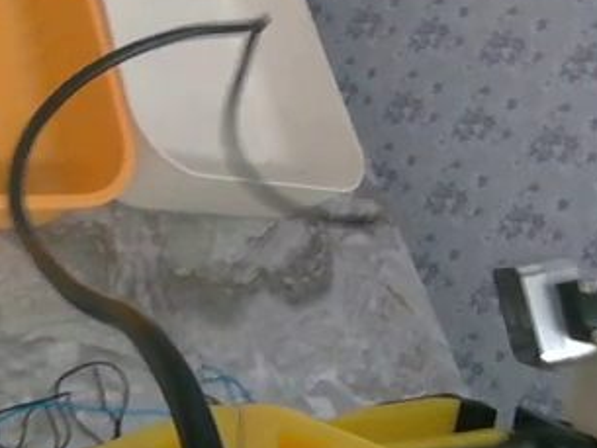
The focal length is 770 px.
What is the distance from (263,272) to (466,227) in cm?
31.4

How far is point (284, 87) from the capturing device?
2.340 feet

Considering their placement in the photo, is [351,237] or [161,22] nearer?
[161,22]

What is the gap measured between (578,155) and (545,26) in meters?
0.14

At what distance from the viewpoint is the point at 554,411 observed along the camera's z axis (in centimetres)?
82.1

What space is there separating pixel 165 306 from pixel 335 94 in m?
0.26

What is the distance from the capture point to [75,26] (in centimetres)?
49.4

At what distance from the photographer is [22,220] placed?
0.40m

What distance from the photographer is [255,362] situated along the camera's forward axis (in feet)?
1.90

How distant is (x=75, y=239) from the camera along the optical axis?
0.50 m

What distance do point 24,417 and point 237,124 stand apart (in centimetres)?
34.1

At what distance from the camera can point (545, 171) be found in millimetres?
805

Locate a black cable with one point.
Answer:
[18,190]

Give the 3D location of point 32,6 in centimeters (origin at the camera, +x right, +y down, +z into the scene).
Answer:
(-18.8, -15.3, 51.8)

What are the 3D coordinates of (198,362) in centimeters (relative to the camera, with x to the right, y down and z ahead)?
(-7.0, 9.5, 53.7)

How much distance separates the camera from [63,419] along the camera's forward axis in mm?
440

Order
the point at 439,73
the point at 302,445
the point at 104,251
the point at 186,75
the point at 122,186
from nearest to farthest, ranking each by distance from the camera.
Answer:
the point at 302,445, the point at 122,186, the point at 104,251, the point at 186,75, the point at 439,73

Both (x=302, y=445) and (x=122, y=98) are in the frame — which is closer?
(x=302, y=445)
